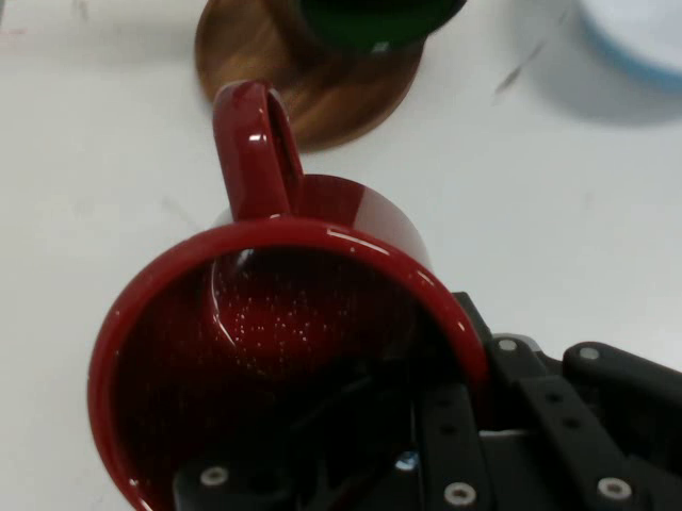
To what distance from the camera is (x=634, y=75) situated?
36.9 cm

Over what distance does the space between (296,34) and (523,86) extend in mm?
139

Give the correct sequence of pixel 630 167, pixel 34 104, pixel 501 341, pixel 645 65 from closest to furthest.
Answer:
pixel 501 341
pixel 645 65
pixel 630 167
pixel 34 104

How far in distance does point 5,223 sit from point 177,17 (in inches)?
6.84

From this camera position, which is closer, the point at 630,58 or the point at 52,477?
the point at 630,58

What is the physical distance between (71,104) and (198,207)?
118 millimetres

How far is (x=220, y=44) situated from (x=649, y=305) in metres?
0.288

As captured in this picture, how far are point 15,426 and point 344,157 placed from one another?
0.251 m

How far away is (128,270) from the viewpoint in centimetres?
39.3

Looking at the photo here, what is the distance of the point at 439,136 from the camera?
1.246ft

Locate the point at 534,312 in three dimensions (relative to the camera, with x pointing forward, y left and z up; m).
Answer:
(0.347, -0.103, -0.031)

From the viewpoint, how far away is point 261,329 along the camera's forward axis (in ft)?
0.677

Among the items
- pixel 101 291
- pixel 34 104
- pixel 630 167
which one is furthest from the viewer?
pixel 34 104

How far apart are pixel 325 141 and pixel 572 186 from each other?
143mm

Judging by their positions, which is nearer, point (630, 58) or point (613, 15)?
point (630, 58)

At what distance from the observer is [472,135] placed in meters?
0.377

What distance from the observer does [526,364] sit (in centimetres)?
13.9

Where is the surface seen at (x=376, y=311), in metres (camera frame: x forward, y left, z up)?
(0.202, -0.011, -0.018)

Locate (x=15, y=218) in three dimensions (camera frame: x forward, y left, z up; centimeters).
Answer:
(41.4, 20.8, 2.3)

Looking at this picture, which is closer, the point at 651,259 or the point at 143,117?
the point at 651,259

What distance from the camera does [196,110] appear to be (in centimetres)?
41.2

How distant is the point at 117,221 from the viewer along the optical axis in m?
0.402

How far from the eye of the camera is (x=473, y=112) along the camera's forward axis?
1.247 ft
